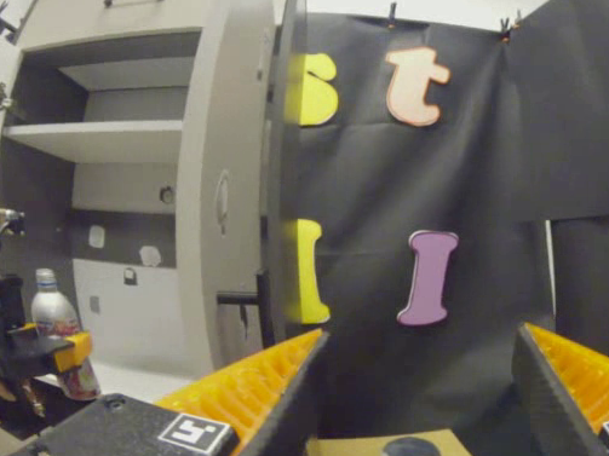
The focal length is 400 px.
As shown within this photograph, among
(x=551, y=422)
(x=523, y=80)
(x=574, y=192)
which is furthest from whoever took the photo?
(x=523, y=80)

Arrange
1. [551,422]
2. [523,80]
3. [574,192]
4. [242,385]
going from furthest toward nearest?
[523,80]
[574,192]
[242,385]
[551,422]

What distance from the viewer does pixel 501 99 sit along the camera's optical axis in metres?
1.007

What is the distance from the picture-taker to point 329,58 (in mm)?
1050

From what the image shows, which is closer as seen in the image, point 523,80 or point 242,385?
point 242,385

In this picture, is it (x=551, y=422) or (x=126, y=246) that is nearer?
(x=551, y=422)

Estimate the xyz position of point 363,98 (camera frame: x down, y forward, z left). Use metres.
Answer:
(-0.409, 1.026, -0.155)

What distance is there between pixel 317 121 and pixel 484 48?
2.037ft

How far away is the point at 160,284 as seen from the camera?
0.797 m

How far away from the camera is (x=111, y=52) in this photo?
0.558m

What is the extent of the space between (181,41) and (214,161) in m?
0.418

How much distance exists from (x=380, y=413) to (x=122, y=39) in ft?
3.764

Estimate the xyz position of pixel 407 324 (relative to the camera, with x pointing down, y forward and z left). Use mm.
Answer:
(299, 992, -260)

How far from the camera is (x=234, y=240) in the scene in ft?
1.032

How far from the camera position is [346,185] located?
100.1 centimetres

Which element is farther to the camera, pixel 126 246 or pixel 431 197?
pixel 431 197

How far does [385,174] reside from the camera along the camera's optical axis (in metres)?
0.994

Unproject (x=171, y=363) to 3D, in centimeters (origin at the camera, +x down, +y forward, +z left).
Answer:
(33.9, 78.9, 31.3)

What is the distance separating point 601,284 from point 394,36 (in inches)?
39.74

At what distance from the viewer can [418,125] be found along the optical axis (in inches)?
39.55

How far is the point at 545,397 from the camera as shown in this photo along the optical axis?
95 mm

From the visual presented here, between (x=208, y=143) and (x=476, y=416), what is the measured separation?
3.630 ft

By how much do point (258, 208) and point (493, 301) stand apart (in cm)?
79.0
